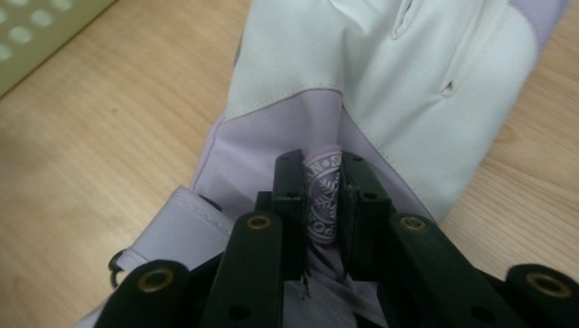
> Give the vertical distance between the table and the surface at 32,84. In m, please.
It's 0.000 metres up.
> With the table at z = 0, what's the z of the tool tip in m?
The tips are 0.045 metres up.
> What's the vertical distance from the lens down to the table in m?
The camera is at 0.155 metres.
